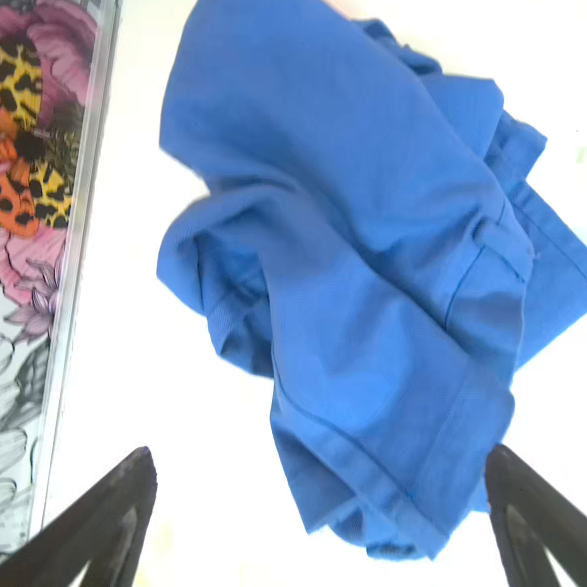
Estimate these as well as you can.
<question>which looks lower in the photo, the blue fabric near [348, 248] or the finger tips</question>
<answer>the finger tips</answer>
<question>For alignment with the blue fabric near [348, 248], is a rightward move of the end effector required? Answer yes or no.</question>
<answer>yes</answer>
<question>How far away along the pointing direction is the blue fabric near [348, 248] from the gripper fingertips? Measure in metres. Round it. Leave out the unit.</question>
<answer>0.11</answer>
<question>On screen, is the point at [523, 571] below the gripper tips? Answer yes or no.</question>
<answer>yes</answer>
